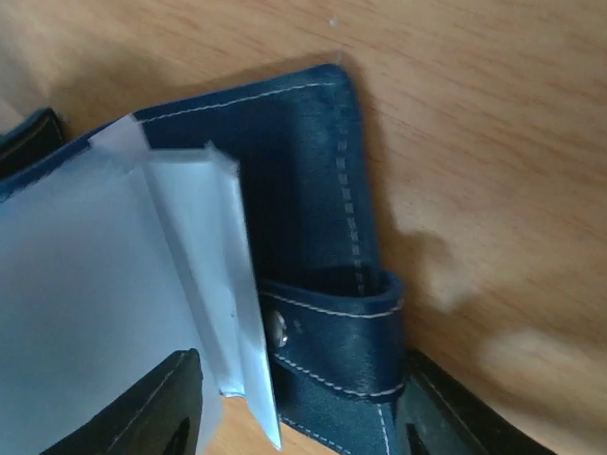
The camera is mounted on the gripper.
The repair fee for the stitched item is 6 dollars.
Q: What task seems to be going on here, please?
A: Gripping the dark blue stitched item
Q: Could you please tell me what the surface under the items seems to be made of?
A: It seems to be made of wood.
Q: What's the distance from my viewpoint to the wallet located at x=298, y=157? No need to be exact.
A: 8 cm
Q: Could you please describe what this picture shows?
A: A dark blue stitched fabric item with a strap and a metal stud lies on a wooden surface, with a pale sheet-like piece over part of it and black gripper fingers at the bottom edge.
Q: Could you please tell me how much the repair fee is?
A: 6 dollars
